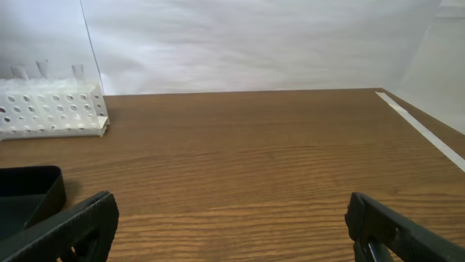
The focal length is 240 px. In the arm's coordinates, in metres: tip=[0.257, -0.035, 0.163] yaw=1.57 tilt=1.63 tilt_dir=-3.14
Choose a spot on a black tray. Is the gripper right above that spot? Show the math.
Black tray: at (33, 196)
Going straight down, the gripper lands: below the image
Gap right in the image ~ -0.271 m
Gap up in the image ~ 0.139 m
Image right, in the arm's axes = (cos(yaw), sin(yaw)) = (cos(1.57), sin(1.57)) = (0.001, 1.000)
Image up, in the arm's axes = (-sin(yaw), cos(yaw)) = (-1.000, 0.001)
Move = gap right * image right + gap up * image up = -0.271 * (0.001, 1.000) + 0.139 * (-1.000, 0.001) = (-0.139, -0.271) m
New position = tip + move = (0.257, -0.035) + (-0.139, -0.271) = (0.118, -0.306) m
Length of the move = sqrt((-0.139)**2 + (-0.271)**2) = 0.305 m
Lined up (within 0.02 m)? 0.305 >= 0.02, so no
